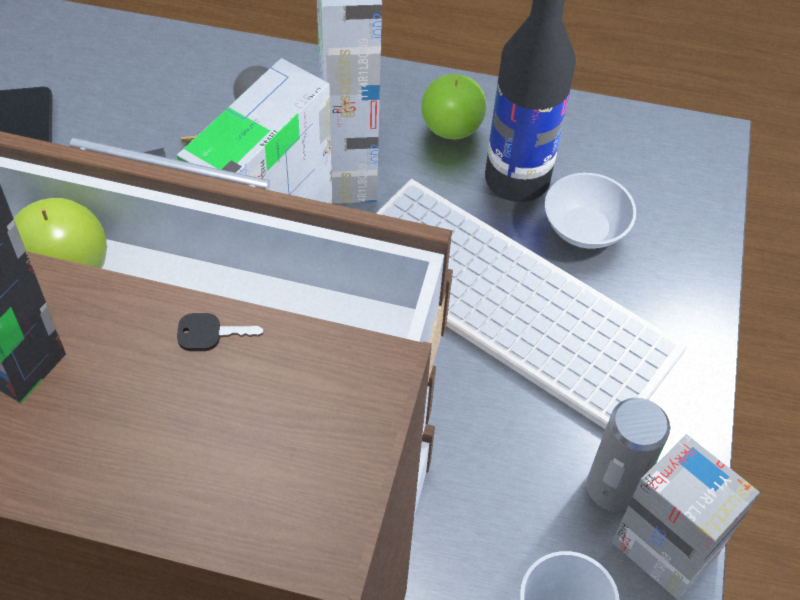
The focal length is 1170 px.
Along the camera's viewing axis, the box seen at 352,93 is 1175 mm out.
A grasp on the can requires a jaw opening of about 48 mm.
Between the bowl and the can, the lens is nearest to the can.
